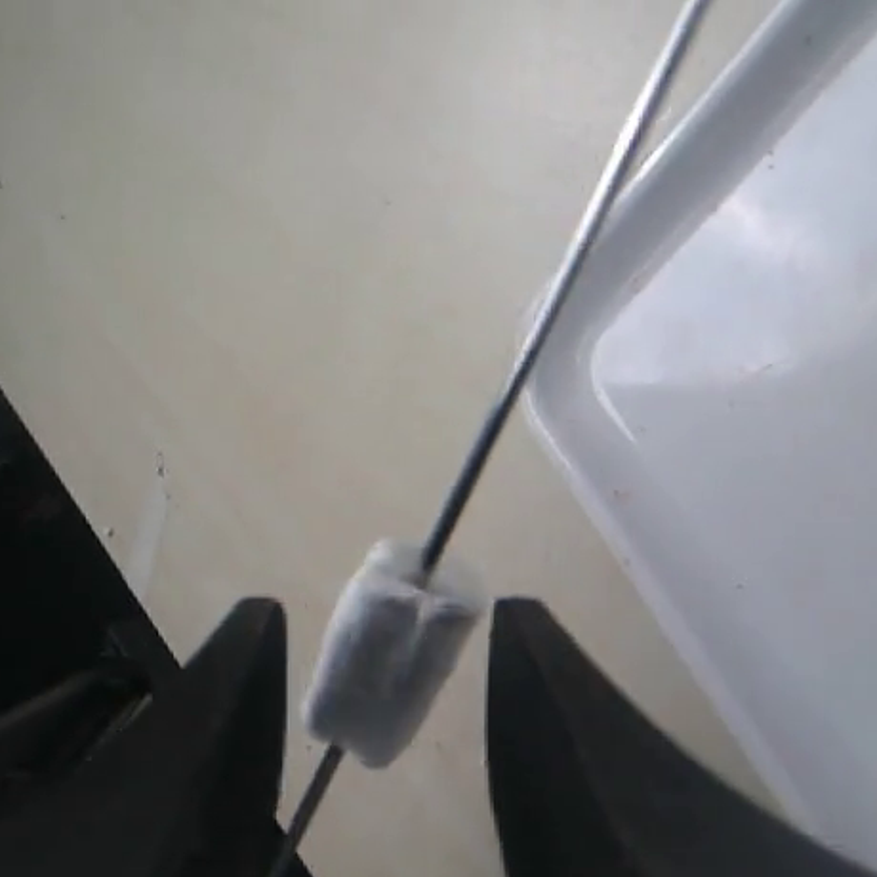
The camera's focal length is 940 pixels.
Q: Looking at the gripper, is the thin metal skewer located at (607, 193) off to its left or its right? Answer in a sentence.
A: Pretty sure it's right.
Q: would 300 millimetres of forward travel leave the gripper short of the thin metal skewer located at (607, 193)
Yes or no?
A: No
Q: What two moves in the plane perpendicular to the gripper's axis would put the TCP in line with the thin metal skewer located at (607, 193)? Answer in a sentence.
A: Shift 60 millimetres to the right and 39 millimetres up.
